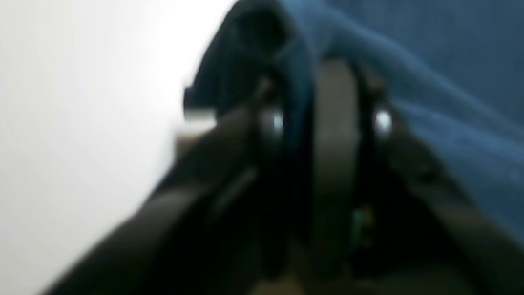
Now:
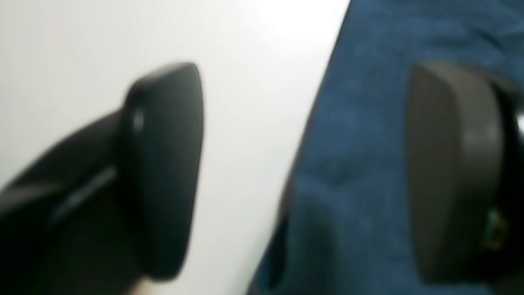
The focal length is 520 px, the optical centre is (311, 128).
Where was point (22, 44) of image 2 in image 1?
out of view
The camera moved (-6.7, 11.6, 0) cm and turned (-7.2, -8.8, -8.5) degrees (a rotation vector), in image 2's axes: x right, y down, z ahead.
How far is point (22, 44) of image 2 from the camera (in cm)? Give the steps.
Match in image 1: out of view, so can't triangulate
Depth by eye ≈ 17.1 cm
